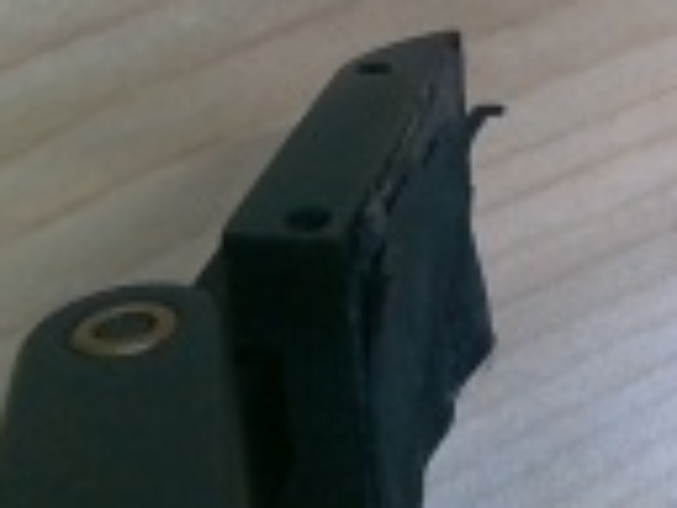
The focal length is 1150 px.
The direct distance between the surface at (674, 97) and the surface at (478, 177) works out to 0.027 meters.
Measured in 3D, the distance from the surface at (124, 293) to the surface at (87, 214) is 0.044 meters.
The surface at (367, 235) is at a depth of 0.077 meters.
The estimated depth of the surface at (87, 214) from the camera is 0.122 meters.
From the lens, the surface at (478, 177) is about 0.130 meters away.
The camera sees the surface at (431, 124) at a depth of 0.091 meters.
